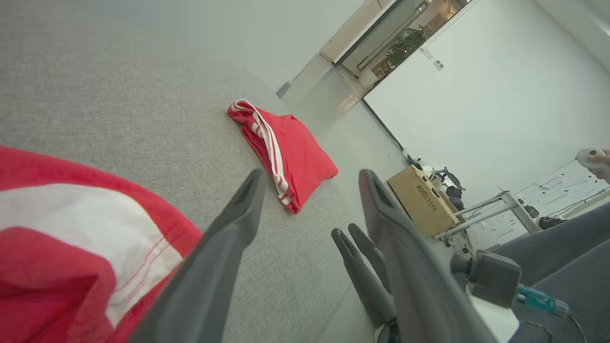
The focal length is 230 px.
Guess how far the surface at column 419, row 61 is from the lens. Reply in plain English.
Maybe 3.77 m.
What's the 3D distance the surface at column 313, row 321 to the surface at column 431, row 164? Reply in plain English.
Somewhere around 4.03 m.
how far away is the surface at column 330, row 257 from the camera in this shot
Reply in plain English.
It's roughly 0.34 m from the lens.
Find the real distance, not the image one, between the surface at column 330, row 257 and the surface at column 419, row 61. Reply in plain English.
~4.30 m
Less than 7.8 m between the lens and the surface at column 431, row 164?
Yes.
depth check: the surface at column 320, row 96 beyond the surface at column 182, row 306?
Yes.
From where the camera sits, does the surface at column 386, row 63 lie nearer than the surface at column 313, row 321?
No.
